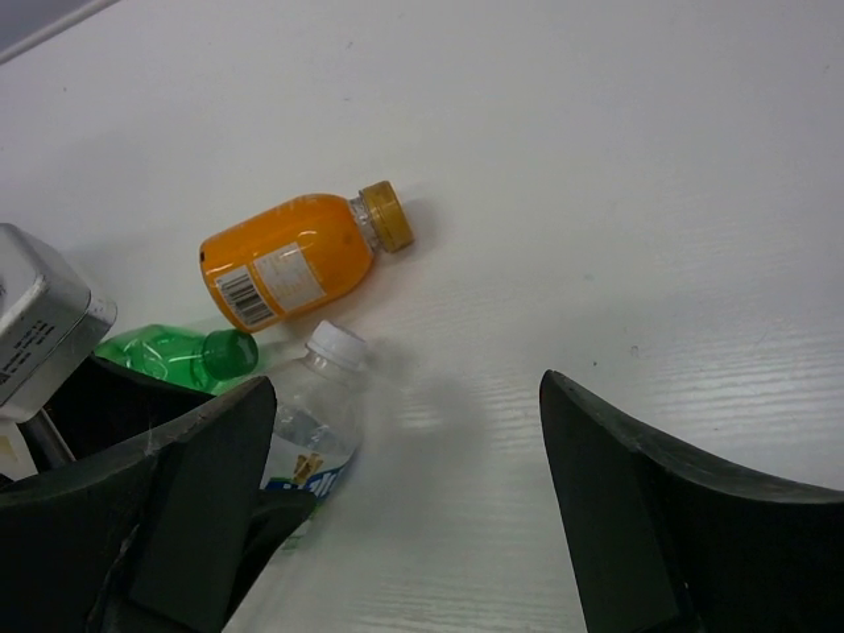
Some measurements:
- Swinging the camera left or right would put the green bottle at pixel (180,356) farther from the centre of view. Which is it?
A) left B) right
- B
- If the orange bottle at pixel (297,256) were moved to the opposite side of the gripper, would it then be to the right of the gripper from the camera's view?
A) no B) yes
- B
